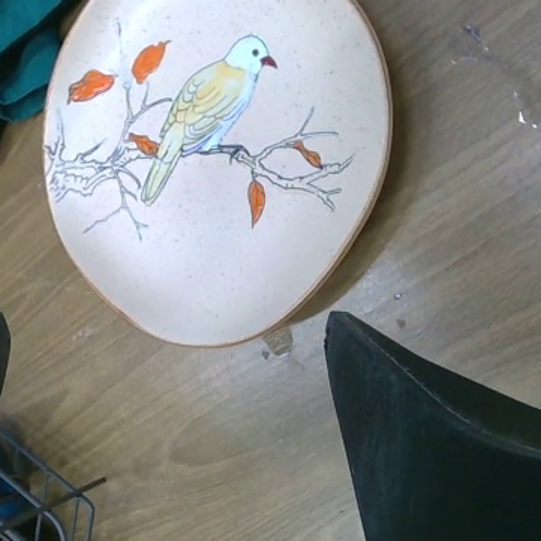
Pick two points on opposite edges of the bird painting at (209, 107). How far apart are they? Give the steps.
Real size ≈ 10.4 cm
Opposite edges: (146, 204), (256, 36)
Apparent size = √((256 − 146)² + (204 − 36)²) = 201 px
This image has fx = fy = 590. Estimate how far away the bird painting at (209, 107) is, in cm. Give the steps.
Distance = focal length × real size ÷ apparent size = 590 × 10.4 ÷ 201 = 30.5 cm
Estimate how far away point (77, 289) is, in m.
0.376
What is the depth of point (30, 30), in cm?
34.2
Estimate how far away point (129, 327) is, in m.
0.352
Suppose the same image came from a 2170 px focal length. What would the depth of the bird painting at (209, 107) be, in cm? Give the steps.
Distance = focal length × real size ÷ apparent size = 2170 × 10.4 ÷ 201 = 112.3 cm
